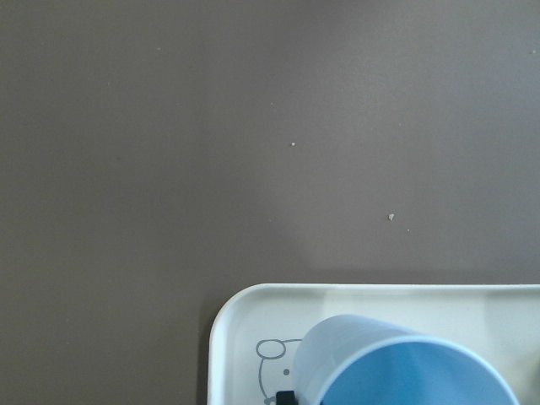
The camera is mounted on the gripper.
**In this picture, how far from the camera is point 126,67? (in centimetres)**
About 24.9 centimetres.

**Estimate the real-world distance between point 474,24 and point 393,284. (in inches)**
Around 8.1 inches, point to point.

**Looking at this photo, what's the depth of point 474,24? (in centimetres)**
Around 29.5 centimetres.

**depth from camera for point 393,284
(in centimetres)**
Estimated at 26.4 centimetres.

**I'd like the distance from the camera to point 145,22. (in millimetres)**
About 253 millimetres.

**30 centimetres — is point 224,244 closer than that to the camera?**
Yes

